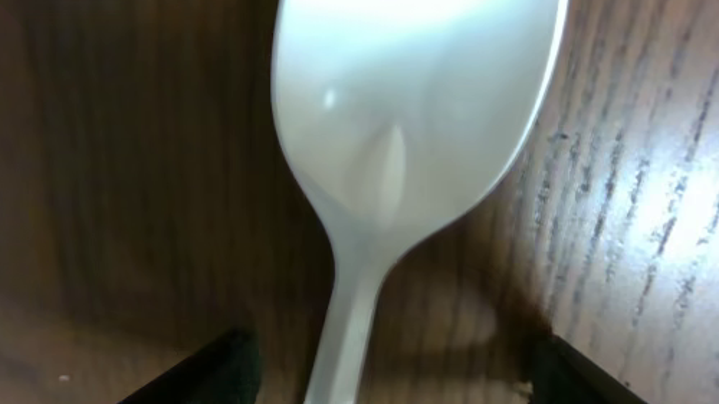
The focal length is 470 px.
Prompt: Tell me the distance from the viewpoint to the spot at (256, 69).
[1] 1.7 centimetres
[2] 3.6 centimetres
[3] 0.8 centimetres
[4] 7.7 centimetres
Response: [4] 7.7 centimetres

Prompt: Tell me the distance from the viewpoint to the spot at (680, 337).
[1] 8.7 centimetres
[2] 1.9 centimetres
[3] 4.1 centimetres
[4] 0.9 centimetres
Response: [1] 8.7 centimetres

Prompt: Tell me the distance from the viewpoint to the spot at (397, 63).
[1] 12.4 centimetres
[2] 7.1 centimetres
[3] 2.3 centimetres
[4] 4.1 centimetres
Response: [2] 7.1 centimetres

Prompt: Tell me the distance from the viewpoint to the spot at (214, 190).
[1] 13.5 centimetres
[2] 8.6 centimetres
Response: [2] 8.6 centimetres

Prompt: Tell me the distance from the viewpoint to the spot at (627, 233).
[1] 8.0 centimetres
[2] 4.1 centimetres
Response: [1] 8.0 centimetres

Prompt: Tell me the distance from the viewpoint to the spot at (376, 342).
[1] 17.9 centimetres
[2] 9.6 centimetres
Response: [2] 9.6 centimetres

